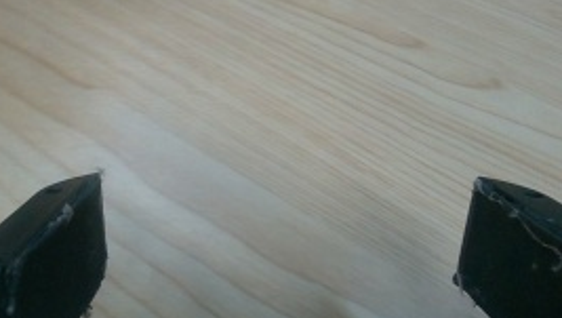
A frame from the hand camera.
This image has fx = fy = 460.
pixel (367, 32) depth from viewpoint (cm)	19.2
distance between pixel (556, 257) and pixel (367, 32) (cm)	13.5
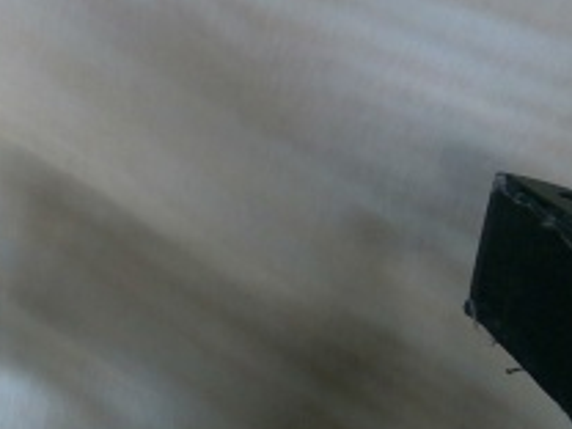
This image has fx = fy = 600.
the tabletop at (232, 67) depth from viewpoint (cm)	11.6
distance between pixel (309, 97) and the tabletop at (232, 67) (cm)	1.6
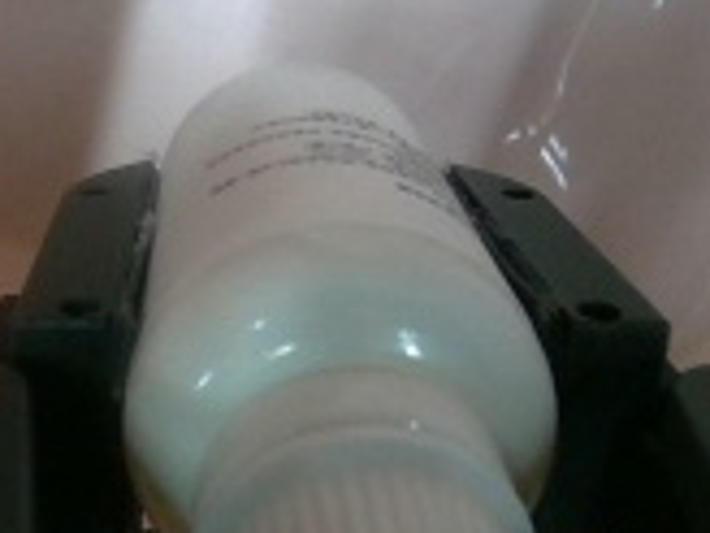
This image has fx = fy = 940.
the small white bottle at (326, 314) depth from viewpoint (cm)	7.0
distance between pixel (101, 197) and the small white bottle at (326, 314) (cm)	3.8
